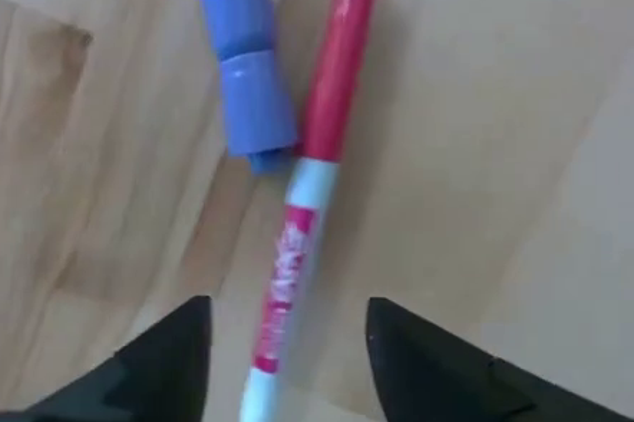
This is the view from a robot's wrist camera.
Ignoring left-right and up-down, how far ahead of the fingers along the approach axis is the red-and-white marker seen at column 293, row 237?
Approx. 0.023 m.
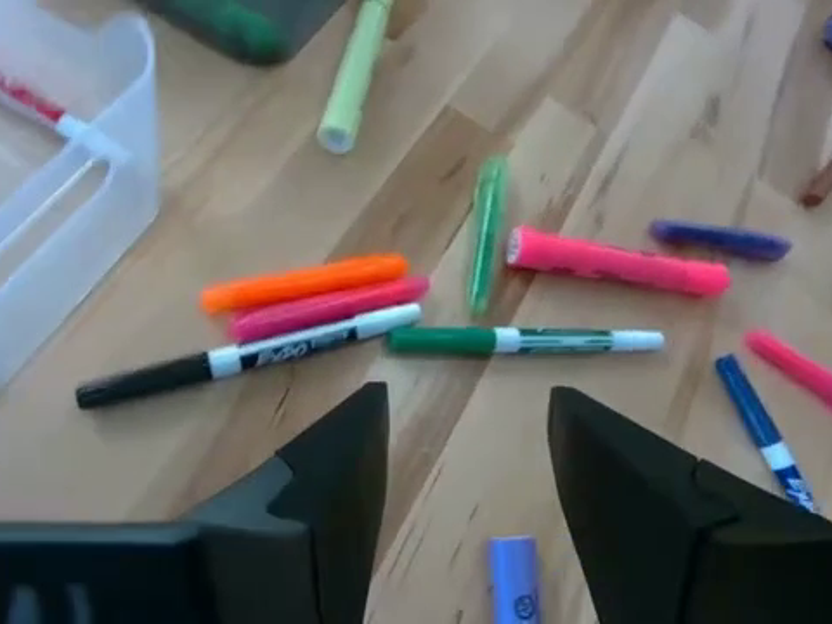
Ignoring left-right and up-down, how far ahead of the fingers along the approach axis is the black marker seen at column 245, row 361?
Approx. 0.104 m.
